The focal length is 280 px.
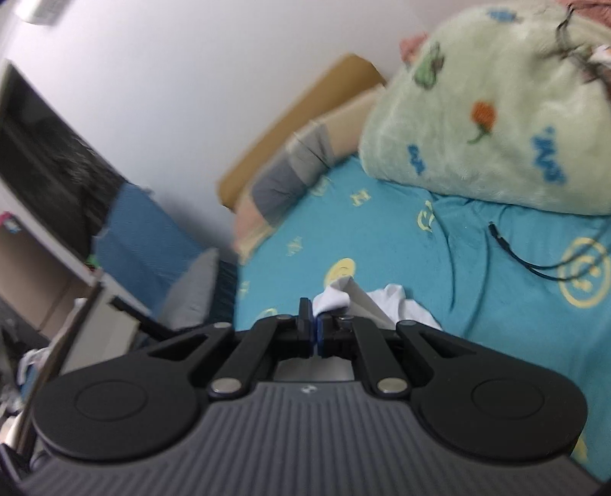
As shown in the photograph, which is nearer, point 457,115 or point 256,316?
point 457,115

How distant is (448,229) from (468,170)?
0.316 ft

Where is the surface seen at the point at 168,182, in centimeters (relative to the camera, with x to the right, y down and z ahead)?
(-69.7, -27.0, 125.5)

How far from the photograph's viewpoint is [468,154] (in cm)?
32.6

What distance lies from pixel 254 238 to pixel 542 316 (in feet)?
2.518

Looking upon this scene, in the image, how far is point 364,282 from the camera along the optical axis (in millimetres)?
440

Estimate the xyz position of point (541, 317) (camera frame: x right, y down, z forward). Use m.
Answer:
(0.245, 0.086, 0.217)

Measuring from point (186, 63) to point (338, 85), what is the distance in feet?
2.166

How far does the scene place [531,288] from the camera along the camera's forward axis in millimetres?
248

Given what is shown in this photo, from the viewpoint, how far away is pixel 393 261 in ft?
1.401

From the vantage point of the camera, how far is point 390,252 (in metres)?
0.444

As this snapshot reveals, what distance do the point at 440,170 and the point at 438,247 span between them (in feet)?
0.387

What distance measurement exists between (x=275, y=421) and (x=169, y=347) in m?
0.044

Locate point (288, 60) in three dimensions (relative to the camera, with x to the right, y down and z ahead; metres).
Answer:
(-0.090, -0.732, 1.012)

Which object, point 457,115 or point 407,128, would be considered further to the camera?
point 407,128

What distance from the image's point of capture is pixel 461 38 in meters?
0.284

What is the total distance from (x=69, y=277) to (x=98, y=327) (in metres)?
1.337

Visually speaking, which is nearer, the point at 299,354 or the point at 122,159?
the point at 299,354

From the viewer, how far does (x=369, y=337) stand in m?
0.083

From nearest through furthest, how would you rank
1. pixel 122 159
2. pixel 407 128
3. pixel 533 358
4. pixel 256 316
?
pixel 533 358, pixel 407 128, pixel 256 316, pixel 122 159

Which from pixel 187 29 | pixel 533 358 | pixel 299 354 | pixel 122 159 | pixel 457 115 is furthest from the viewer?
pixel 122 159

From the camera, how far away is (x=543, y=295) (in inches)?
9.14

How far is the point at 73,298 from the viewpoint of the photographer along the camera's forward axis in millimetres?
1397
